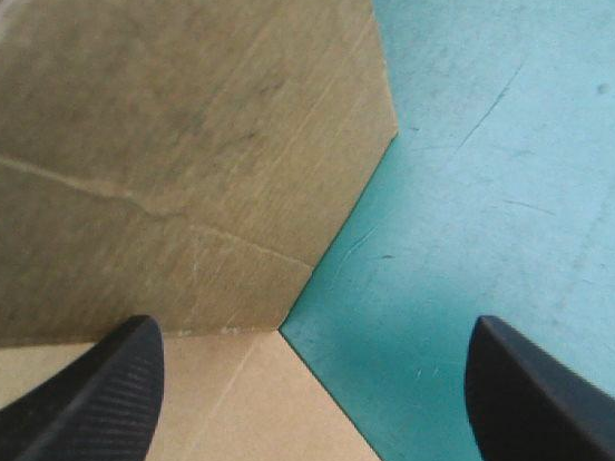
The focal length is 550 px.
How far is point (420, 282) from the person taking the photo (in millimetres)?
224

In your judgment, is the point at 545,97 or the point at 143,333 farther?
the point at 545,97

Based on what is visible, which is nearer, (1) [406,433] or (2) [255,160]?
(2) [255,160]

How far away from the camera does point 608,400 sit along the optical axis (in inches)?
3.40

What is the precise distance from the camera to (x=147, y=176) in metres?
0.102

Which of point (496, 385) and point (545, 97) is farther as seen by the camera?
point (545, 97)

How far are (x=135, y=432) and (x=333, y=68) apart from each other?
0.316 ft

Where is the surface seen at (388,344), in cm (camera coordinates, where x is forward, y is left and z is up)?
(22.4, -3.2, -4.6)

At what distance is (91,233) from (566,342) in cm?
18.1

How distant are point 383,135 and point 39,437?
0.556ft

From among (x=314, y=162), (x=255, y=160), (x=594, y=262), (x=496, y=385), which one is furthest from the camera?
(x=594, y=262)

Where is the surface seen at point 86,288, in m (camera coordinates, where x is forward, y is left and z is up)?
(0.106, 0.042, -0.011)

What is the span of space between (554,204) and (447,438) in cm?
9.9

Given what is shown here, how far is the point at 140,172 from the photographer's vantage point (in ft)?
0.326

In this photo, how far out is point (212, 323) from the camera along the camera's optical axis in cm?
17.1

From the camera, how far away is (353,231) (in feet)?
0.759

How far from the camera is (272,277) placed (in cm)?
19.2

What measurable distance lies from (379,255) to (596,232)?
0.083 metres

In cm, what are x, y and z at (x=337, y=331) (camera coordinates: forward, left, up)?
(22.8, -1.2, -4.1)

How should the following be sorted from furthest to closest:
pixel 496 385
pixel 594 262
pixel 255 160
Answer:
pixel 594 262, pixel 255 160, pixel 496 385

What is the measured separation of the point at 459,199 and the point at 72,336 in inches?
6.31

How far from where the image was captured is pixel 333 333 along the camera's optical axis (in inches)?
8.99

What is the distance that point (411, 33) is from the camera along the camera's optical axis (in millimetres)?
236
